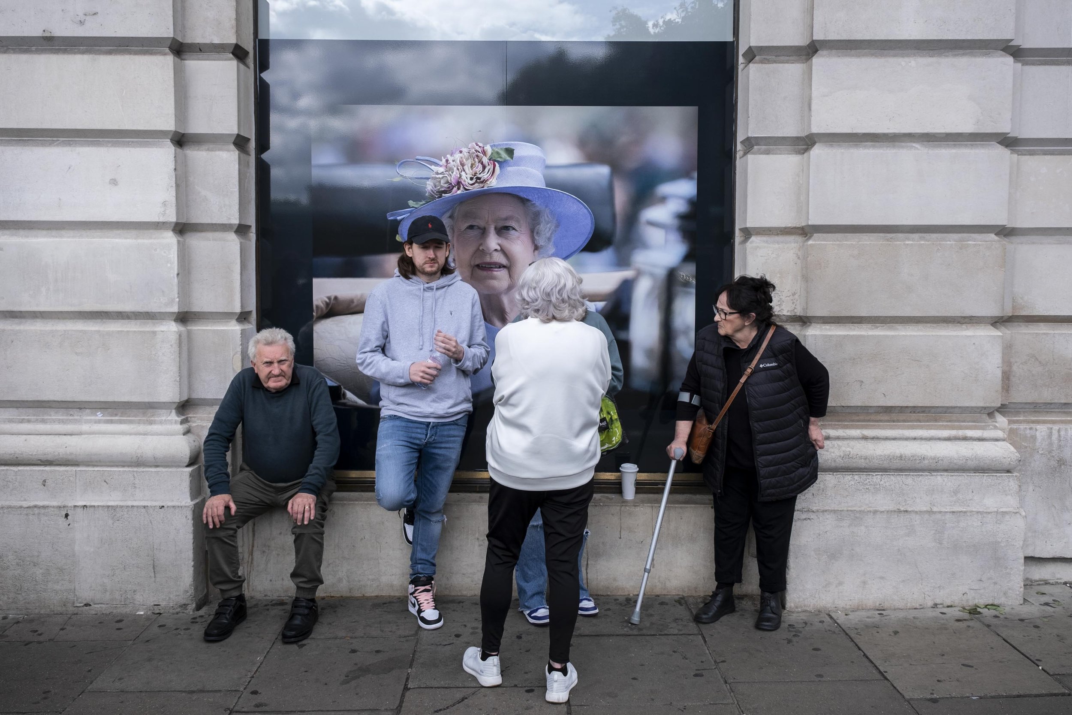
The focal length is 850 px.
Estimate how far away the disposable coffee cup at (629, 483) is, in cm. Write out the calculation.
Edges: (629, 463), (627, 499)
Actual size ≈ 20.2 cm
Size in the image = sqrt((629 - 627)^2 + (499 - 463)^2) = 36 px
Depth = focal length * actual size / size in the image = 850 * 20.2 / 36 = 476.9 cm
